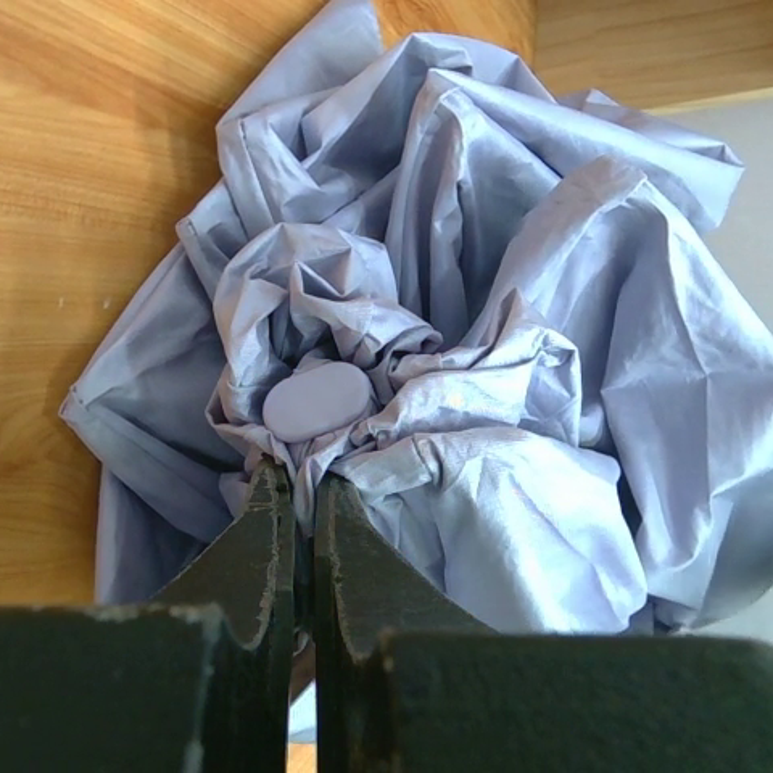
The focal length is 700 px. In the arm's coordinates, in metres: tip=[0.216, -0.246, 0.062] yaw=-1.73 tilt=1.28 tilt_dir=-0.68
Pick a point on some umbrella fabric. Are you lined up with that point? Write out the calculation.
Umbrella fabric: pixel (438, 237)
Spot straight below the gripper: (305, 474)
Offset right in the image ≈ 0.036 m
Offset up in the image ≈ 0.059 m
Image right, in the arm's axes = (cos(yaw), sin(yaw)) = (cos(-1.73), sin(-1.73)) = (-0.159, -0.987)
Image up, in the arm's axes = (-sin(yaw), cos(yaw)) = (0.987, -0.159)
Move = offset right × image right + offset up × image up = 0.036 × (-0.159, -0.987) + 0.059 × (0.987, -0.159) = (0.053, -0.045) m
Goal = tip + move = (0.216, -0.246) + (0.053, -0.045) = (0.269, -0.291) m
Distance to move = √(0.053² + (-0.045)²) = 0.070 m
Lined up (within 0.02 m)? 0.070 ≥ 0.02, so no
